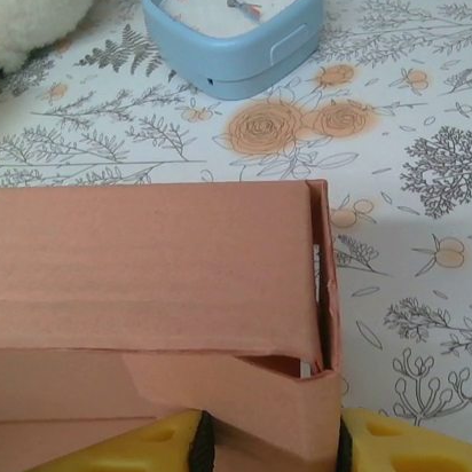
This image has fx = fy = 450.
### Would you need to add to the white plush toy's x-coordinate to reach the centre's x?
yes

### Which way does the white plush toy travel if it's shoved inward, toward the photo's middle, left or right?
right

